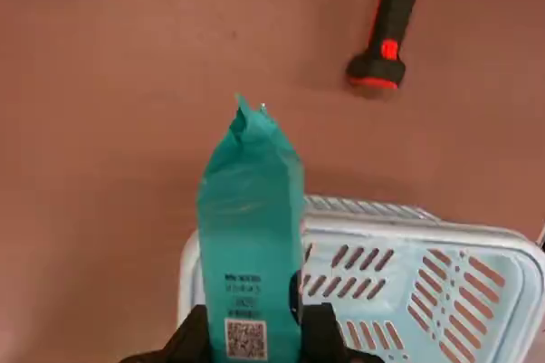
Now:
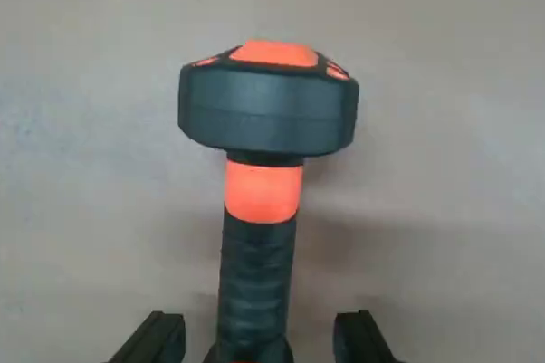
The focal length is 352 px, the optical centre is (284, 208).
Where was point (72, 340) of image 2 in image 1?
[264, 61]
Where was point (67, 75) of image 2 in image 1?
out of view
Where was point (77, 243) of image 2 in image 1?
out of view
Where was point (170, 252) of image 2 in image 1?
[326, 10]
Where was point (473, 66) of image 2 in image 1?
out of view
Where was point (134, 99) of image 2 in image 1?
out of view
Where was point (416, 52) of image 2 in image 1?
out of view
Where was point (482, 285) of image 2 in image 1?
[482, 48]
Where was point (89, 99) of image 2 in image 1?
out of view
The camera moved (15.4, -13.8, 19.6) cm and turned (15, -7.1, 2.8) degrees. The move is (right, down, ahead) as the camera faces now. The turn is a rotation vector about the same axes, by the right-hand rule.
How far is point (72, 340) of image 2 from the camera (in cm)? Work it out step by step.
In image 1: (264, 61)
Lens distortion: small
Without the rotation = (264, 61) rotated by (-15, 7.1, -2.8) degrees = (303, 161)
Parallax in x = 303 - 72 = 231 px
Pixels from centre = 303 - 284 = 19 px
Depth = (focal length * move right - pixels from centre * move ahead) / parallax = (352 * 15.4 - 19 * 19.6) / 231 = (5420.8 - 372.4) / 231 = 5048.4 / 231 = 21.9 cm
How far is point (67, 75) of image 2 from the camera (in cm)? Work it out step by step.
In image 1: out of view, so can't triangulate
Depth: about 20.2 cm
